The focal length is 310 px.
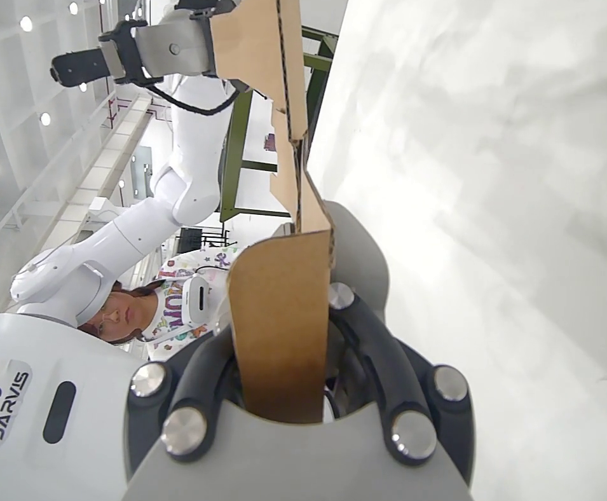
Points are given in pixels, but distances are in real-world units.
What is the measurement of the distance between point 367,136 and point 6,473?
0.593m

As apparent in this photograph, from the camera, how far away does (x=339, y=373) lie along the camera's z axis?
9.0 cm

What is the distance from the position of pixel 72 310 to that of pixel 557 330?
0.657 metres

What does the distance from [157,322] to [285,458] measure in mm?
990

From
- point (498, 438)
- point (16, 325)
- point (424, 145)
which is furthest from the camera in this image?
point (16, 325)

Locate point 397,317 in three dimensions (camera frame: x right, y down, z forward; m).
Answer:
(0.119, 0.084, 0.393)

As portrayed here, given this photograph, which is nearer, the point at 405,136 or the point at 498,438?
the point at 498,438

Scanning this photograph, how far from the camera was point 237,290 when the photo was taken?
0.071 m

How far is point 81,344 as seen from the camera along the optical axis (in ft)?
1.417

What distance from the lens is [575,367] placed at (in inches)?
7.39

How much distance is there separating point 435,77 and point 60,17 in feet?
25.430

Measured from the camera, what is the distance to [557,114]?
0.188m

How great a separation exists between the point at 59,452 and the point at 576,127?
0.572m

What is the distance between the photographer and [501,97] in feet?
0.757

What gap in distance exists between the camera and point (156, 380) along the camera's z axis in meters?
0.072

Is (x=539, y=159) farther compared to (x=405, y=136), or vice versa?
(x=405, y=136)

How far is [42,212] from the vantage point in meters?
5.333

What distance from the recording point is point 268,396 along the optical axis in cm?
8.5

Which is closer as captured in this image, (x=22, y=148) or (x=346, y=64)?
(x=346, y=64)

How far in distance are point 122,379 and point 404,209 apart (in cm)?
44.7

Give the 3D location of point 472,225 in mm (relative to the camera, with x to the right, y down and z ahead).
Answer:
(155, -23, 270)

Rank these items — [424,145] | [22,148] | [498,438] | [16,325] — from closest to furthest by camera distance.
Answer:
[498,438] < [424,145] < [16,325] < [22,148]

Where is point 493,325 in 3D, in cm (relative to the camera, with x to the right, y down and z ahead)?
(16.0, 6.3, 25.2)
